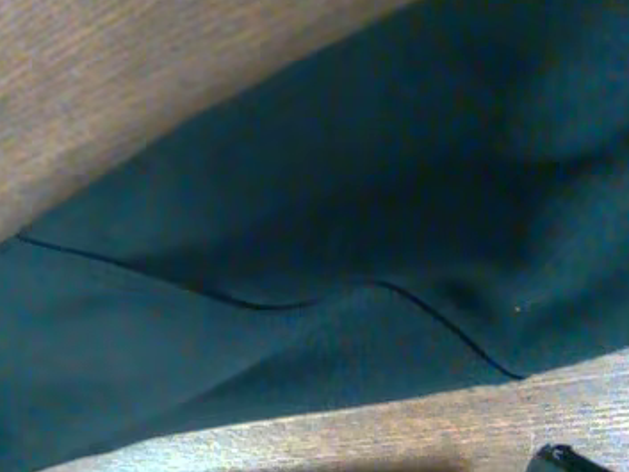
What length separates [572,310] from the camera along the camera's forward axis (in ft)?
0.459

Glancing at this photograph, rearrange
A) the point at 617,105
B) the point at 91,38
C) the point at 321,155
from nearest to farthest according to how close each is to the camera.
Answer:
the point at 617,105
the point at 321,155
the point at 91,38

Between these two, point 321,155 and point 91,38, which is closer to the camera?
point 321,155

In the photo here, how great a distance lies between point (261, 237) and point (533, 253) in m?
0.068

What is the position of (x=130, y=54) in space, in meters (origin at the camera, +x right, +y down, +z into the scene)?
(-0.054, -0.053, 0.167)

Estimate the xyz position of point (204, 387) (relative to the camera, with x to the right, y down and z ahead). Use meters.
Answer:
(-0.034, 0.046, 0.171)

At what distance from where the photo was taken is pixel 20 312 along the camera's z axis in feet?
0.616

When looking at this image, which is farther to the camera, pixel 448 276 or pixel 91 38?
pixel 91 38

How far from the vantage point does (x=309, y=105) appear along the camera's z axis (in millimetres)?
149

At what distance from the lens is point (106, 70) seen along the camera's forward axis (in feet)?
0.561

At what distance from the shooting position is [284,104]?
0.495 feet

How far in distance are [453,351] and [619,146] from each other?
0.060 metres

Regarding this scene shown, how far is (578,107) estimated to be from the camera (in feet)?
0.431

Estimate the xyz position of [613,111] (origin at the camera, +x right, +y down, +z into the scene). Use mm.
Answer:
(63, -26, 130)

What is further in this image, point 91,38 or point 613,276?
point 91,38

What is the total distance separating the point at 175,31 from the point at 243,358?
95mm

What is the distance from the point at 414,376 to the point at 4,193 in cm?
15.0

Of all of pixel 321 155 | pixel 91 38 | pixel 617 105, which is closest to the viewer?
pixel 617 105

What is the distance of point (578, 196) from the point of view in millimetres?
134

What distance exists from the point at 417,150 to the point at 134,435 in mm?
131

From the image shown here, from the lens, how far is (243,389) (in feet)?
0.555

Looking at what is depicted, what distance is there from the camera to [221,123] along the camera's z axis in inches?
6.21
